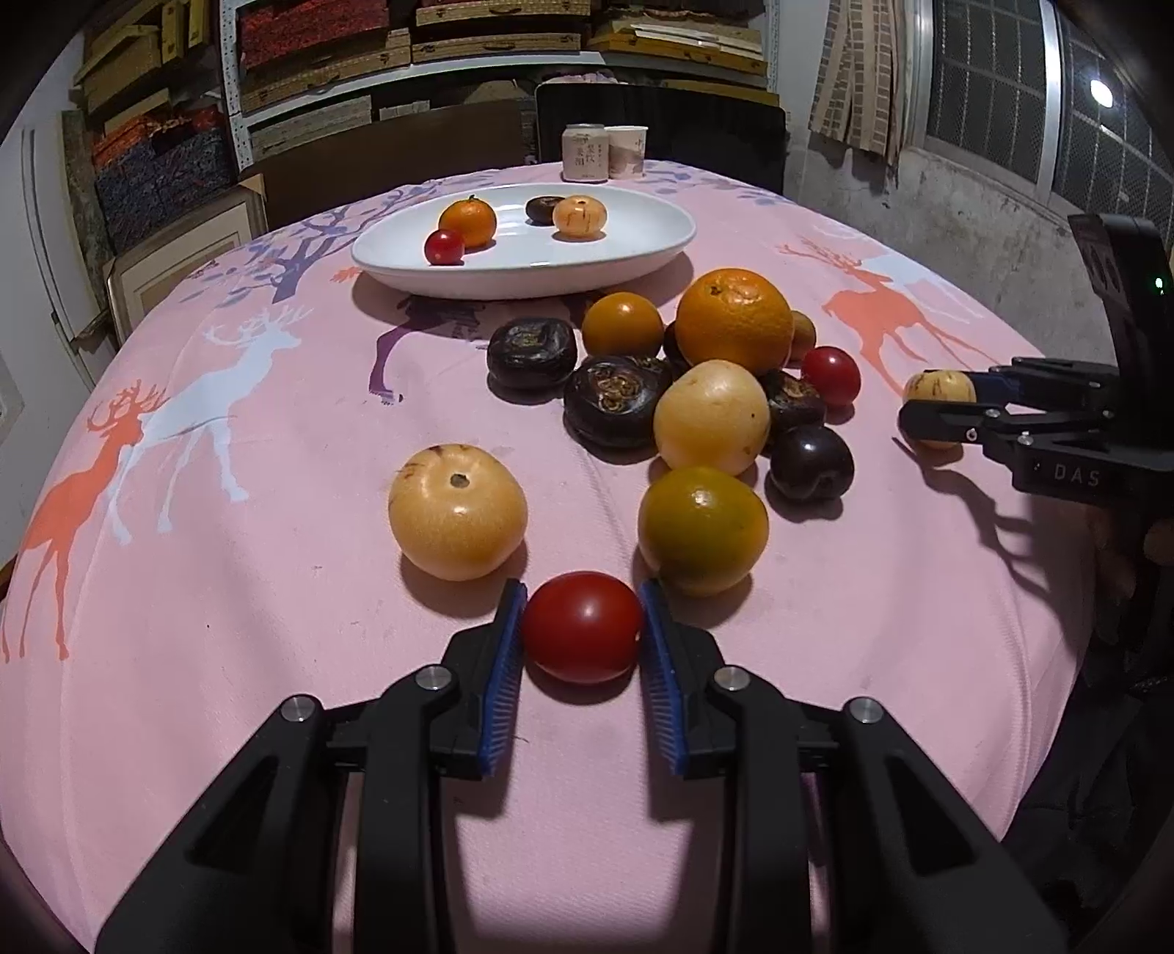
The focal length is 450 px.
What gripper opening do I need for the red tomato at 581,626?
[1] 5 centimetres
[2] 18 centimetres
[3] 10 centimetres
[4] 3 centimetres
4
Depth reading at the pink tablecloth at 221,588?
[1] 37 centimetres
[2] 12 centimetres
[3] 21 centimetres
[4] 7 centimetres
2
